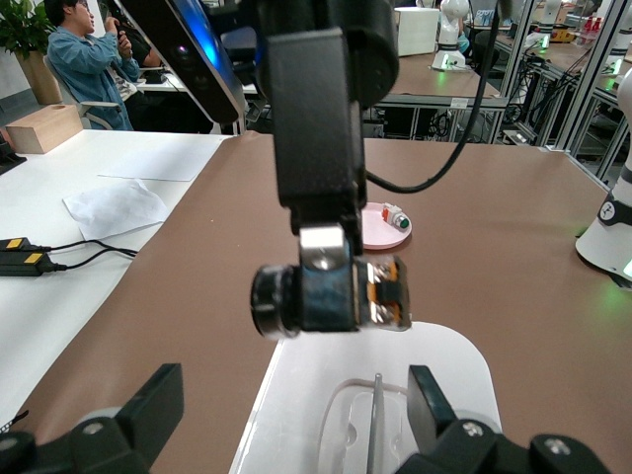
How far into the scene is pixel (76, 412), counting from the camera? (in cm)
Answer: Estimated at 52.0cm.
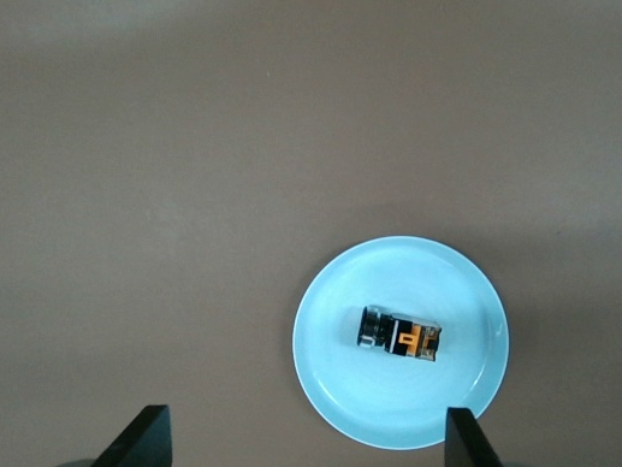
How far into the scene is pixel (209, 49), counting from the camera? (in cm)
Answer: Estimated at 43.1cm.
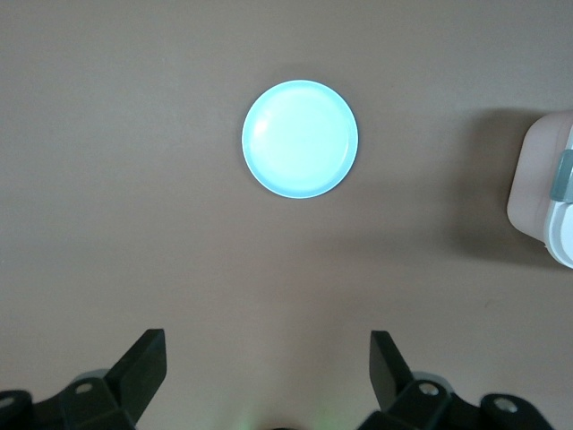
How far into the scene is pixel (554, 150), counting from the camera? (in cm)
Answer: Estimated at 46.9cm.
